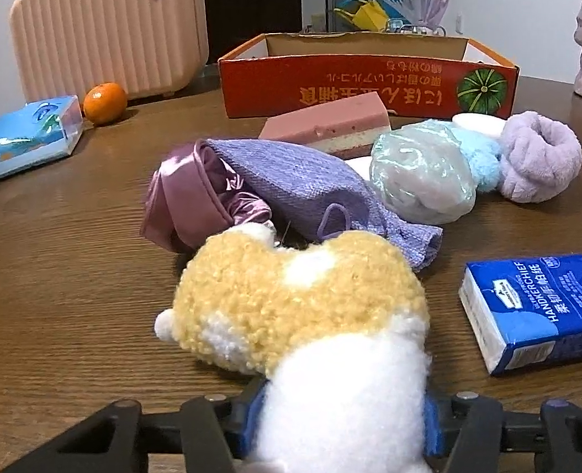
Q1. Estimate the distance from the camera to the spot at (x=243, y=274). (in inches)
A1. 5.7 in

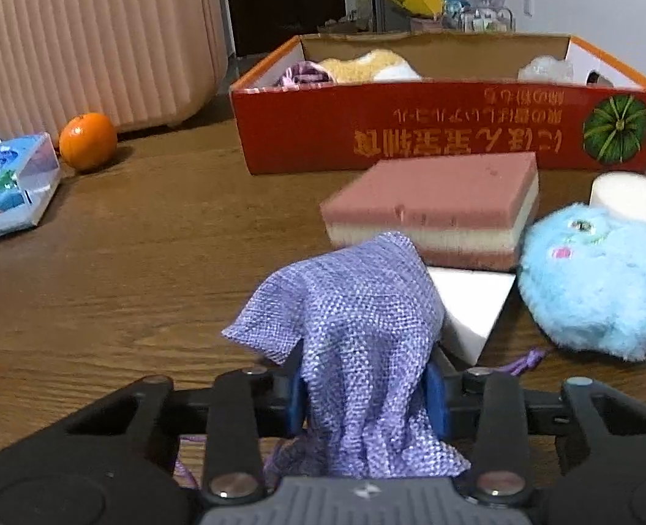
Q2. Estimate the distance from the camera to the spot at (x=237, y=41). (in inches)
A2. 172.8 in

